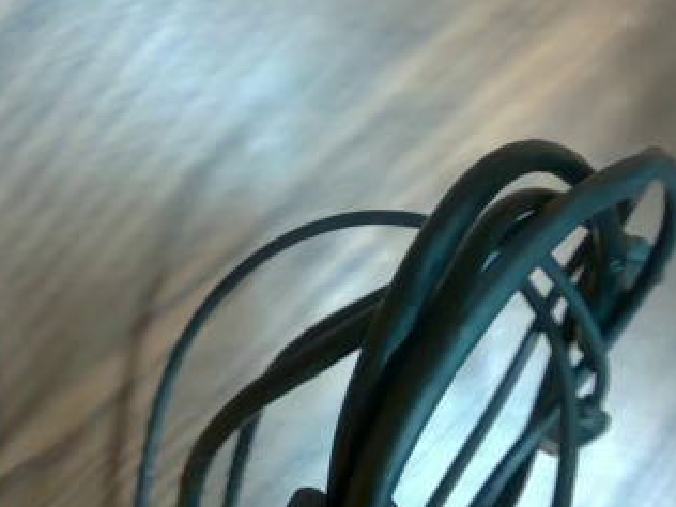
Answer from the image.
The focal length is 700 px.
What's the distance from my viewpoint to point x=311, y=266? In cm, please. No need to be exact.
24
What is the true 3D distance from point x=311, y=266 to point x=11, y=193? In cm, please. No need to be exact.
10
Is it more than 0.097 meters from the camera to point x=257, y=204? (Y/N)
Y
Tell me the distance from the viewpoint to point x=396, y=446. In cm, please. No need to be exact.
8
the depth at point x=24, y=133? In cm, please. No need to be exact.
21
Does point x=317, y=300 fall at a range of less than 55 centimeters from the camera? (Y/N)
Y
